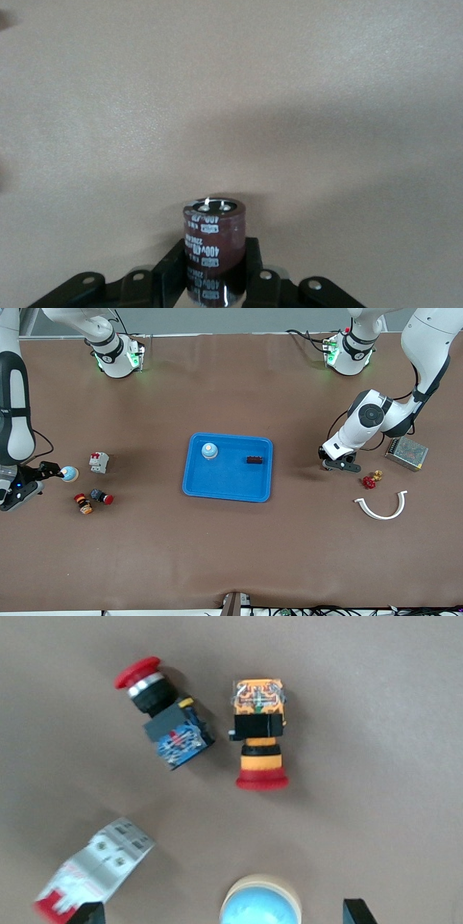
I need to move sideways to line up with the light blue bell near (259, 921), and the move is 1.9 centimeters right.
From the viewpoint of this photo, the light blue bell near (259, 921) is 29.1 centimeters away.
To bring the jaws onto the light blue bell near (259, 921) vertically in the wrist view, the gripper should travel 7.1 centimeters down.
